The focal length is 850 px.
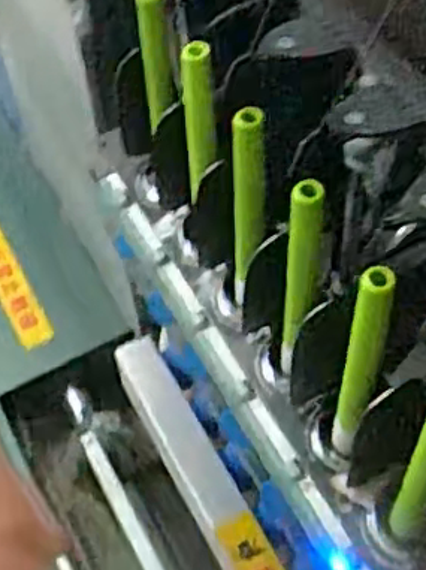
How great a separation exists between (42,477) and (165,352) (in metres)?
0.491

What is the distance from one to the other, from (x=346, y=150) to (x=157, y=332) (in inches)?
20.07

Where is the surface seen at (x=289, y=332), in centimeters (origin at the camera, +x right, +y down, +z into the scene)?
(5.5, 3.3, 60.3)

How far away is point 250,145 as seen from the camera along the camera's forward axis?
541 mm

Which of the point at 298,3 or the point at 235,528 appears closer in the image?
the point at 298,3

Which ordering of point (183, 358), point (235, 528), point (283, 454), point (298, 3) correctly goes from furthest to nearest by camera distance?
point (183, 358) > point (235, 528) > point (283, 454) > point (298, 3)

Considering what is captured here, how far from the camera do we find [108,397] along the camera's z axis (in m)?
1.454

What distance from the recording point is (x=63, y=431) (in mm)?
1430

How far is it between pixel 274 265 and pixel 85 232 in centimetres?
94.9

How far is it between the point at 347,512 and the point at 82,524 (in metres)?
0.857

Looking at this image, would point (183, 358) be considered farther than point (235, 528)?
Yes

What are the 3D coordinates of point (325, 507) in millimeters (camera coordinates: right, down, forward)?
(78, 153, 594)

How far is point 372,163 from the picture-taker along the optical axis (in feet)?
1.872

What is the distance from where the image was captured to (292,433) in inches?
24.38

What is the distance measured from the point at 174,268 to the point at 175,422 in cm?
34.2

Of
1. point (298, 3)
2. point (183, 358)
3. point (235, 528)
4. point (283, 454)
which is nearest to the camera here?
point (298, 3)

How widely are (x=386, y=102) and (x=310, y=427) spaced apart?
25.6 centimetres

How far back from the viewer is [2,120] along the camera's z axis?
174.7 cm

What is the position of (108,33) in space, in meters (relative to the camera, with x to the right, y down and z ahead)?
(-0.102, -0.249, 0.848)

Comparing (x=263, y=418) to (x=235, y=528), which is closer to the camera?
(x=263, y=418)

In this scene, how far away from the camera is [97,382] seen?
57.45 inches

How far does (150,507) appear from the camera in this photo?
134.0 centimetres

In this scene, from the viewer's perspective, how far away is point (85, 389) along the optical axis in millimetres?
1465
